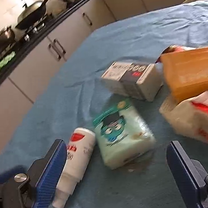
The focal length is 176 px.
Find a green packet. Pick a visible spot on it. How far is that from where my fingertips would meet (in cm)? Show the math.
Where the fingertips would meet: at (117, 144), depth ~ 12.9 cm
Green packet: at (122, 133), depth ~ 18.1 cm
Ahead = object depth - fingertip depth = 18.1 - 12.9 = 5.2 cm
Right of the fingertips ~ 0.6 cm
Down from the fingertips ~ 0.3 cm
Distance = sqrt(ahead**2 + right**2 + down**2) = sqrt(5.2**2 + 0.6**2 + 0.3**2) = 5.2 cm
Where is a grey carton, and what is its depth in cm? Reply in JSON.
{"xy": [133, 79], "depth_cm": 21.3}
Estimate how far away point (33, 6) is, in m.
1.175
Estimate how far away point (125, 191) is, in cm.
15.3
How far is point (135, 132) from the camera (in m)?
0.174
